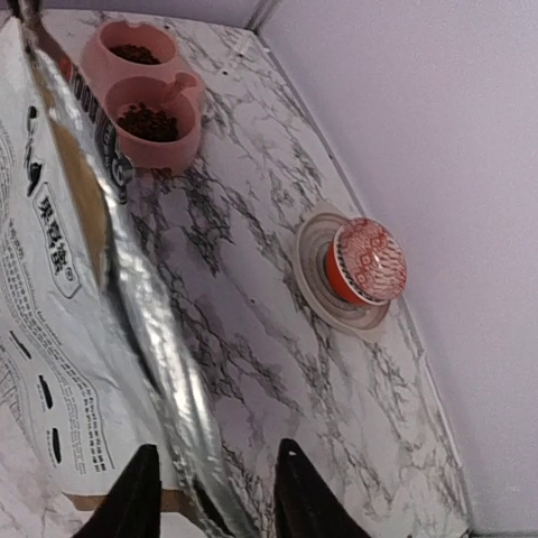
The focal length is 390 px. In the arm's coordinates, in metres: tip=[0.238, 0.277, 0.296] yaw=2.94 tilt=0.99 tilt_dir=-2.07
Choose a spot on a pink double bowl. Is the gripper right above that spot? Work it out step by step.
Pink double bowl: at (188, 144)
Where the gripper would land: (88, 449)
Error right in the picture ~ 0.075 m
Error up in the picture ~ 0.360 m
Picture right, in the arm's axes = (cos(yaw), sin(yaw)) = (cos(2.94), sin(2.94)) = (-0.980, 0.200)
Picture up, in the arm's axes = (-sin(yaw), cos(yaw)) = (-0.200, -0.980)
Move = error right * picture right + error up * picture up = 0.075 * (-0.980, 0.200) + 0.360 * (-0.200, -0.980) = (-0.145, -0.338) m
Target = tip + move = (0.238, 0.277) + (-0.145, -0.338) = (0.093, -0.061) m
Length of the move = sqrt((-0.145)**2 + (-0.338)**2) = 0.368 m
Lined up (within 0.02 m)? 0.368 >= 0.02, so no
